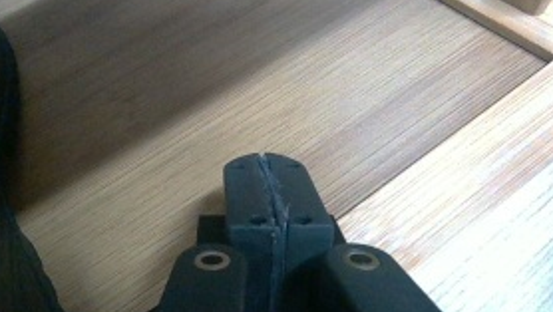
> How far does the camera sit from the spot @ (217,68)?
Maybe 14.8 centimeters.
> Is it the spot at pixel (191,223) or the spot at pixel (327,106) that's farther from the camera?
the spot at pixel (327,106)
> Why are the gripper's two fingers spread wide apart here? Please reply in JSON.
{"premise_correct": false, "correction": "The two fingers are not spread apart; they are closed together."}
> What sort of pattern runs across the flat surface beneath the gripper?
Fine, streaky wood grain
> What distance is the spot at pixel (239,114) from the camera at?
Somewhere near 13.6 centimeters.
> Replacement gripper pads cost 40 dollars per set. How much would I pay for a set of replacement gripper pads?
A set of replacement gripper pads costs 40 dollars.
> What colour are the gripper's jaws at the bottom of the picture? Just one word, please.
Black
